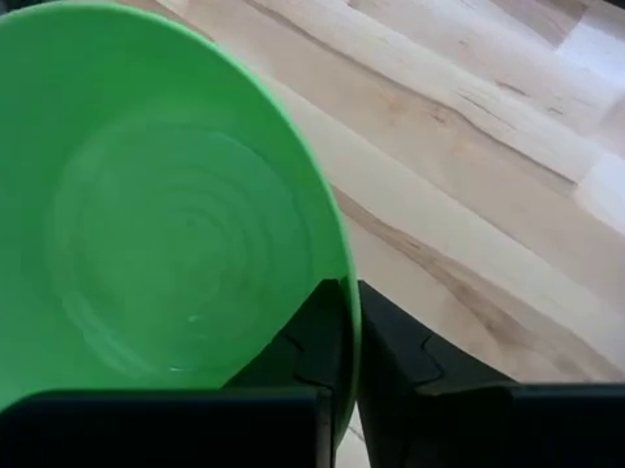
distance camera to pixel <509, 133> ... 309 millimetres.
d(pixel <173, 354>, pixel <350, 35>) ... 308 millimetres.
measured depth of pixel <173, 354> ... 138 millimetres.
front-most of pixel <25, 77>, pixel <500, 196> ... Pixel <25, 77>.
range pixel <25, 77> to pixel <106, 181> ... 36 millimetres.
